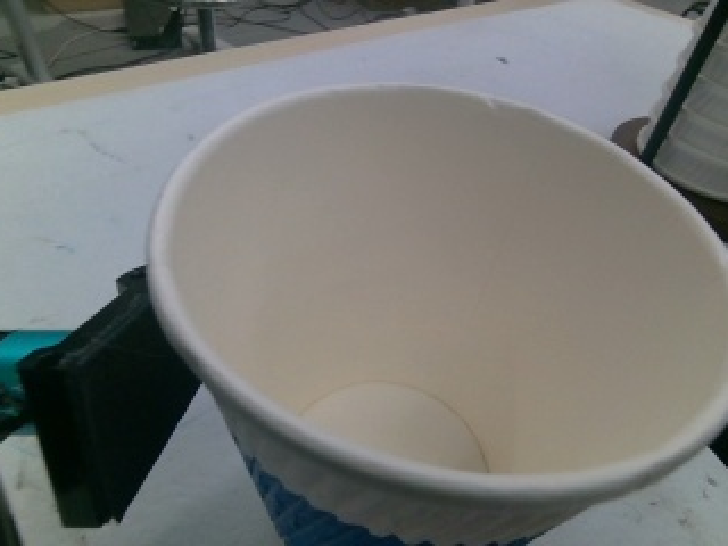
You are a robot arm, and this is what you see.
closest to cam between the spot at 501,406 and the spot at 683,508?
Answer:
spot at 501,406
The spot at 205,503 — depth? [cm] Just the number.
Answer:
12.8
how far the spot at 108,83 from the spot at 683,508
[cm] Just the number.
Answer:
34.6
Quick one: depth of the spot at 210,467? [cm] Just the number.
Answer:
13.4
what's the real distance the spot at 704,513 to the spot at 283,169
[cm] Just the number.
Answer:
14.6
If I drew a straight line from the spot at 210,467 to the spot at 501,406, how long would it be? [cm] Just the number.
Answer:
8.0
